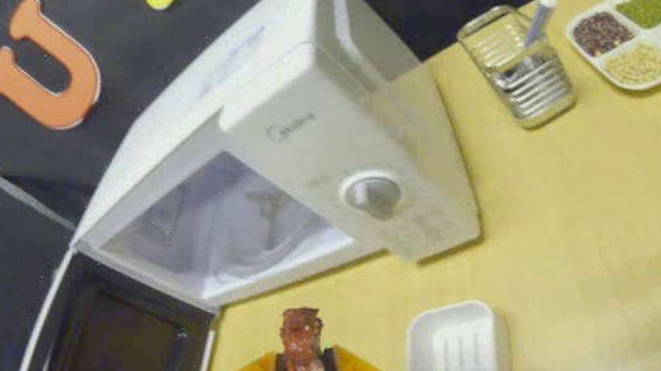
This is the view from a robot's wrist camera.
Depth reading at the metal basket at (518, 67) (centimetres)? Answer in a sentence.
The metal basket at (518, 67) sits 38.4 cm from the camera.
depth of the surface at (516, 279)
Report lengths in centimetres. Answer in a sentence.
The distance between the lens and the surface at (516, 279) is 31.8 cm.
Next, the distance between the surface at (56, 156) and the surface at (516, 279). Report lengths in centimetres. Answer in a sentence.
Taking depth into account, the surface at (56, 156) and the surface at (516, 279) are 104.6 cm apart.
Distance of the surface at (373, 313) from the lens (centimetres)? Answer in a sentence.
The surface at (373, 313) appears at a camera distance of 39.9 cm.
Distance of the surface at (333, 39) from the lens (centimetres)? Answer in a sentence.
The depth of the surface at (333, 39) is 26.7 cm.
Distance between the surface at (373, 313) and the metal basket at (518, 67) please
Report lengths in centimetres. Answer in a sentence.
The 3D distance between the surface at (373, 313) and the metal basket at (518, 67) comes to 33.5 cm.
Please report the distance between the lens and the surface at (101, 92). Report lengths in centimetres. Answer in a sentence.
Measured from the camera, the surface at (101, 92) is 76.2 cm away.
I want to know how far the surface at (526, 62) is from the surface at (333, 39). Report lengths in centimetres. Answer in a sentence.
The distance separating the surface at (526, 62) and the surface at (333, 39) is roughly 23.6 cm.
